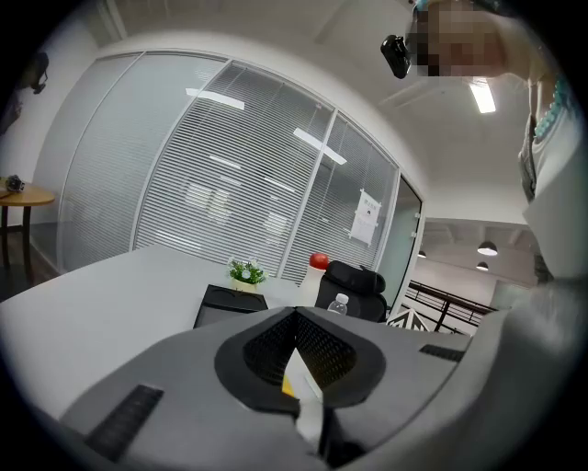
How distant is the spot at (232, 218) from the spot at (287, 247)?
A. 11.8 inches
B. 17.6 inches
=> B
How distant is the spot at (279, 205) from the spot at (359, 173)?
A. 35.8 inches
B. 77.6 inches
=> A
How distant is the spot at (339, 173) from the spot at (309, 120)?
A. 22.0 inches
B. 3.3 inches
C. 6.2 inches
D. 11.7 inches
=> A
